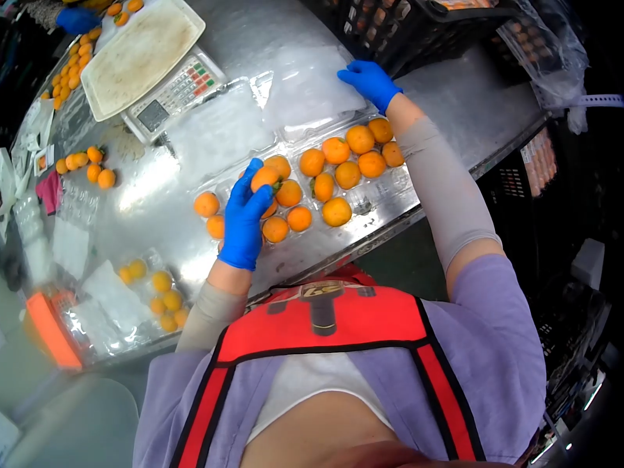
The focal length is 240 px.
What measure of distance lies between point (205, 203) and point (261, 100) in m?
0.232

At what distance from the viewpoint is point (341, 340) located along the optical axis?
0.708ft

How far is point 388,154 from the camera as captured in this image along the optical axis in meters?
0.434

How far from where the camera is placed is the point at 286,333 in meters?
0.229

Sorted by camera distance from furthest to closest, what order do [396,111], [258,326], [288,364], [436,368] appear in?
[396,111]
[258,326]
[288,364]
[436,368]

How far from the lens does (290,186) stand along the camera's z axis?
450 mm

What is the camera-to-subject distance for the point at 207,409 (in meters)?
0.159

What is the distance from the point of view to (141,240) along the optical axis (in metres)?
0.487

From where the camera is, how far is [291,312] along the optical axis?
0.256 m

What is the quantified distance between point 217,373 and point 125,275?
46.0cm

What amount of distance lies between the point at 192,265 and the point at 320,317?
383 millimetres

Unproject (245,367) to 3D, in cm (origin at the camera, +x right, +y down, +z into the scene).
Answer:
(-5.9, 12.8, 19.7)

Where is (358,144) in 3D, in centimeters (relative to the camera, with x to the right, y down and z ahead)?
(9.2, -16.7, 42.5)

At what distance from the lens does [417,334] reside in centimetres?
20.9

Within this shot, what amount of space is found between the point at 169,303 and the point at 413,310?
1.686 feet

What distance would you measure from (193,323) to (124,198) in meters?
0.382

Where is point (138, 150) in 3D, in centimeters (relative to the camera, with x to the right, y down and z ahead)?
(-39.9, -19.8, 43.0)

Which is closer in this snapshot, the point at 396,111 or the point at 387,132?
the point at 396,111

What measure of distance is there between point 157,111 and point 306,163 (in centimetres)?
33.3

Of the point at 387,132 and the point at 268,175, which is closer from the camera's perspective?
the point at 268,175

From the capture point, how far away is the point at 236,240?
331 millimetres

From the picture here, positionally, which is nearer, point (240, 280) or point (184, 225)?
point (240, 280)

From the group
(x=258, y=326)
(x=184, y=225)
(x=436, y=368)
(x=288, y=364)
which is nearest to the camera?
(x=436, y=368)
